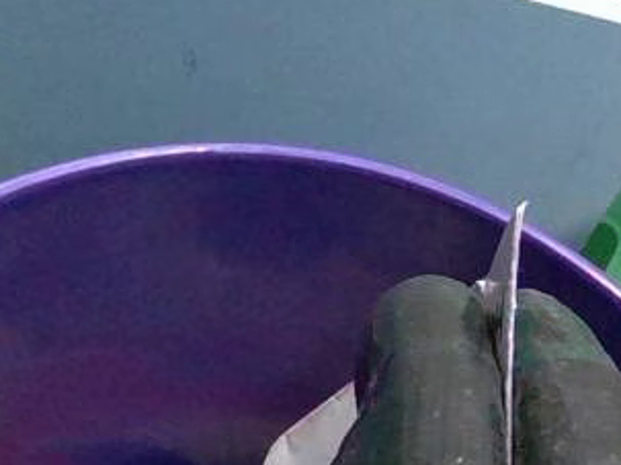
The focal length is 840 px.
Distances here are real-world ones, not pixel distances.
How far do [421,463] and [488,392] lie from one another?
0.01 metres

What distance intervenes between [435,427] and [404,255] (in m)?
0.25

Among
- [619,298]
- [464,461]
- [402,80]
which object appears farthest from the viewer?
[402,80]

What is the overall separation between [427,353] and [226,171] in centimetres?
22.5

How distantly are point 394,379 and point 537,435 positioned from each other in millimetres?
13

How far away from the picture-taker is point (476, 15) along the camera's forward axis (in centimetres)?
32.8

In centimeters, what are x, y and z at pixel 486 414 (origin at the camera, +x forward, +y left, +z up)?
(6.5, -1.4, -1.5)

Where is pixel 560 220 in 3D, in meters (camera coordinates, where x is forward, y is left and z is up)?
(0.398, -0.124, 0.006)

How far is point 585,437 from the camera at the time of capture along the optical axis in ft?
0.21

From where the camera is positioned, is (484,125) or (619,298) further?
(484,125)

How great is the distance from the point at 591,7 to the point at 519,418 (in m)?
0.31

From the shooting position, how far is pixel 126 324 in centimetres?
30.9

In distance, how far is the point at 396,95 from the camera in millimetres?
342

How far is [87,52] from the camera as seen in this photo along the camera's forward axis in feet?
1.01

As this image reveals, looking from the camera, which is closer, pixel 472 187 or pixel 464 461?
pixel 464 461

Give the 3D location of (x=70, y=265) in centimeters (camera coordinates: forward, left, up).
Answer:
(28.1, 7.7, -1.1)

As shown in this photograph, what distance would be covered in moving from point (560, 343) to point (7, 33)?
269mm

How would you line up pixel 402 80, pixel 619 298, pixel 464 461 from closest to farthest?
pixel 464 461 → pixel 619 298 → pixel 402 80

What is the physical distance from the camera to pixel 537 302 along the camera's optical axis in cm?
8.7

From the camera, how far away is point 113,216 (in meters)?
0.28

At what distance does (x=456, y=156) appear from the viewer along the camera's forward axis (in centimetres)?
36.5

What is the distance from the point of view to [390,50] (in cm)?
33.0
